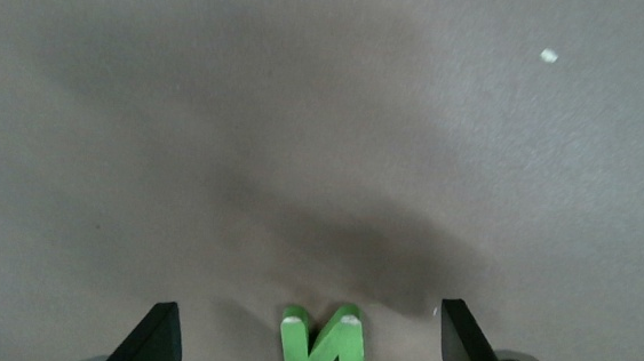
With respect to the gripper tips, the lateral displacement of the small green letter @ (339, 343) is 1.0 centimetres to the right.
